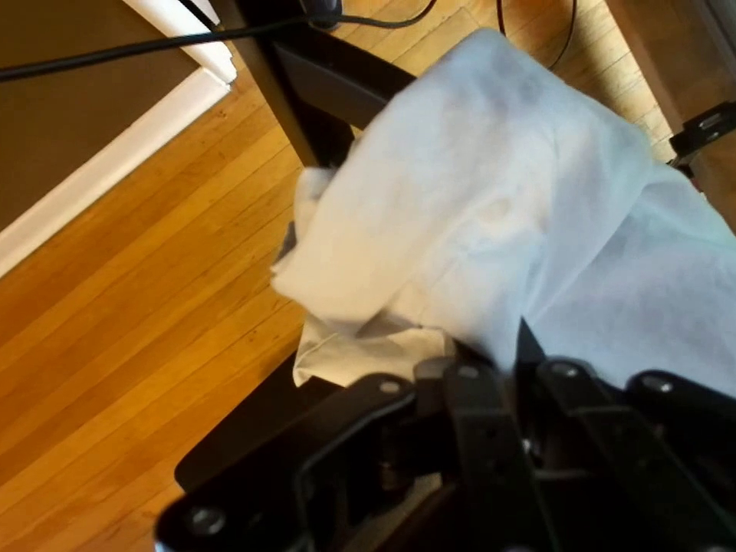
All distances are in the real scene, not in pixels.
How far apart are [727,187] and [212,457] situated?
726mm

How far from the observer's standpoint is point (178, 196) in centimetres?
141.4

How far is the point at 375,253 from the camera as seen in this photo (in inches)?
6.03

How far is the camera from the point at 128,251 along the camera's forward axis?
1.433 meters

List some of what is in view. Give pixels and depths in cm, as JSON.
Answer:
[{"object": "cloth", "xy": [474, 198], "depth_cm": 14.7}, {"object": "chair", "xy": [332, 84], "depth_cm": 28.9}]

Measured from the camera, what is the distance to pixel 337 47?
282 mm

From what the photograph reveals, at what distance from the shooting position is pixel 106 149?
143.1cm

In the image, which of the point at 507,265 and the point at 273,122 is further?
the point at 273,122

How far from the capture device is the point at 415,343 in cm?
15.4

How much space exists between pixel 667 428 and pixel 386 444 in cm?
5.7

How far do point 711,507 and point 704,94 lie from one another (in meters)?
0.472

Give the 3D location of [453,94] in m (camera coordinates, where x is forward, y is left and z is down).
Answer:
(0.159, -0.024, -0.051)

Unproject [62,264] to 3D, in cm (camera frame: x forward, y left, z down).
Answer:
(148.4, 79.0, -2.8)

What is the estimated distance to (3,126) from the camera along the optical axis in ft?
3.916

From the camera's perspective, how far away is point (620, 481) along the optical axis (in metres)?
0.085

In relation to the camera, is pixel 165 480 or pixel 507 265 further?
pixel 165 480

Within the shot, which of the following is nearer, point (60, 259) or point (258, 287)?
point (258, 287)

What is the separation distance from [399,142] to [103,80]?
1.289 metres
